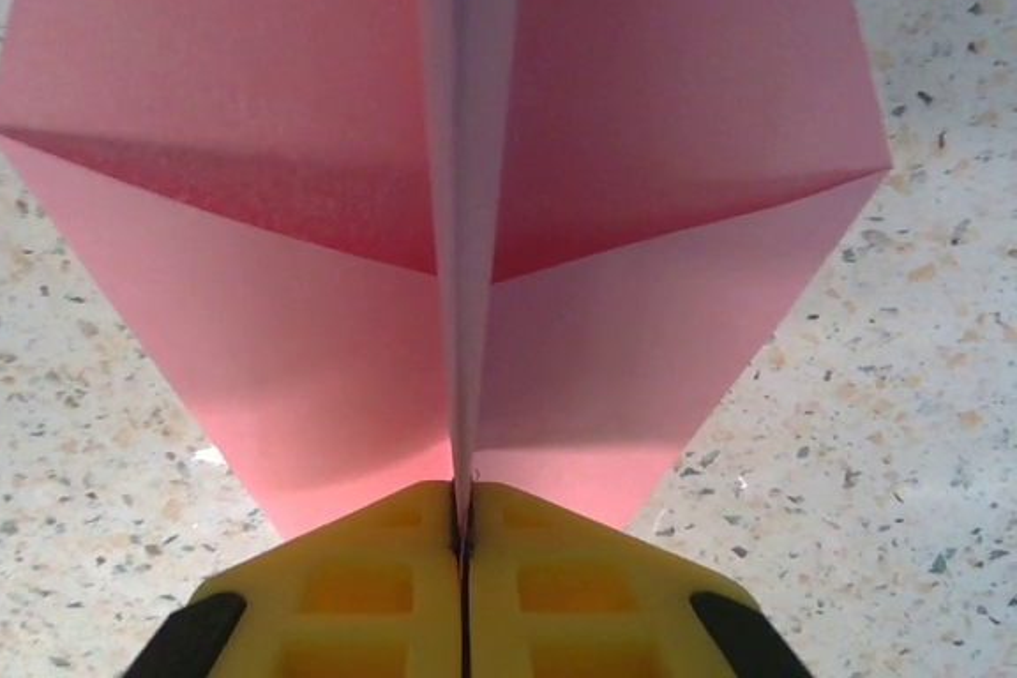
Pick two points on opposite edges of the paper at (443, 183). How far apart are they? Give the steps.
Real size: about 9.5 cm
Endpoints: (29, 183), (874, 183)
Size in pixels = 874 - 29 = 845 px
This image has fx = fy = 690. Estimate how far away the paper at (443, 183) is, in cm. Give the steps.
Distance from the camera = focal length * real size / size in pixels = 690 * 9.5 / 845 = 7.8 cm
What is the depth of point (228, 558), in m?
0.133
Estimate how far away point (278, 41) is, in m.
0.072
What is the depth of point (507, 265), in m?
0.081
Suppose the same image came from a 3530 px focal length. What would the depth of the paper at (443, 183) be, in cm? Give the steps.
Distance from the camera = focal length * real size / size in pixels = 3530 * 9.5 / 845 = 39.7 cm
